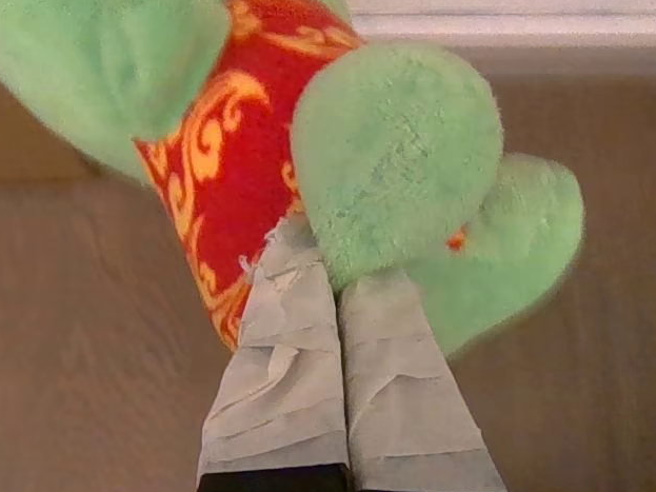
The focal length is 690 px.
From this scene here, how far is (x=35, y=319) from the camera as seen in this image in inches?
28.67

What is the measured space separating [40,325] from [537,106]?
62.0cm

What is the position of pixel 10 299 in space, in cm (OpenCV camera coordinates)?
(-35.8, 6.1, 73.3)

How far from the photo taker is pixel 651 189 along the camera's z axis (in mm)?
804

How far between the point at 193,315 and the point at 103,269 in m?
0.116

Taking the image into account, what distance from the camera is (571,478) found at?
0.711 meters

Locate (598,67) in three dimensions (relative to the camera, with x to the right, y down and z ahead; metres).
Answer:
(0.309, -0.204, 0.826)

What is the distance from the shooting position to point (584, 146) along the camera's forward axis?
0.814m

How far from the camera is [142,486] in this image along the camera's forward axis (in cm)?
68.7

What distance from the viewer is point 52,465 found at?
27.09 inches

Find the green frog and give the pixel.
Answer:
[396, 155]

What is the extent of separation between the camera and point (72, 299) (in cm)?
73.7

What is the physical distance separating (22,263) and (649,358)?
0.692m

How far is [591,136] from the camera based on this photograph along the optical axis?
817 millimetres

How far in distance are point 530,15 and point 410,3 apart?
0.427 ft
